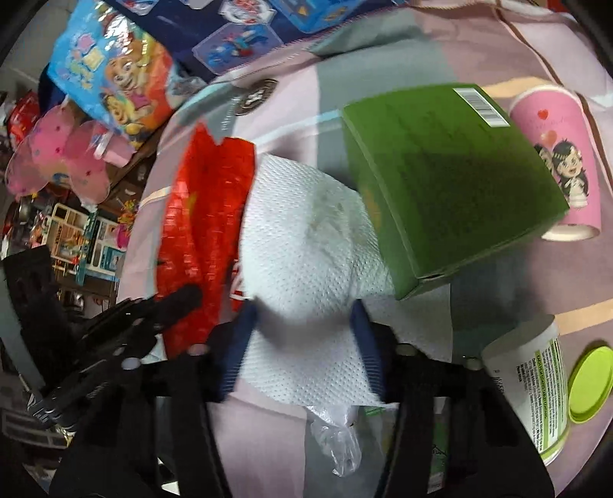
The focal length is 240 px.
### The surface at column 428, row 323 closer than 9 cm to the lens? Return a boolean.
false

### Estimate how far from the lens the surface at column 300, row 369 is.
10.5 cm

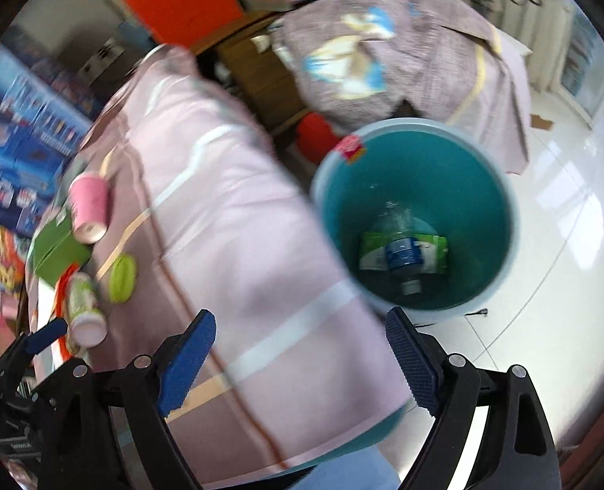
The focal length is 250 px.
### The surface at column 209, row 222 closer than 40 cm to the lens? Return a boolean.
true

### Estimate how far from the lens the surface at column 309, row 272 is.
16.7 cm

